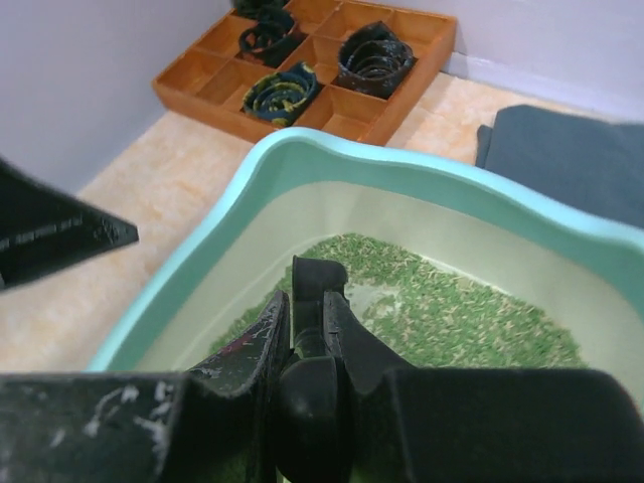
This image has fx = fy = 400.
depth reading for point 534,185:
0.392 metres.
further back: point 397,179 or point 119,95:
Point 119,95.
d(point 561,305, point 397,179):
0.168 metres.
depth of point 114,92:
0.588 metres.
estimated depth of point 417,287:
0.378 metres.
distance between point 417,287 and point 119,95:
0.528 metres.
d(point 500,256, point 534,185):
0.117 metres.
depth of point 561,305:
0.313 metres.
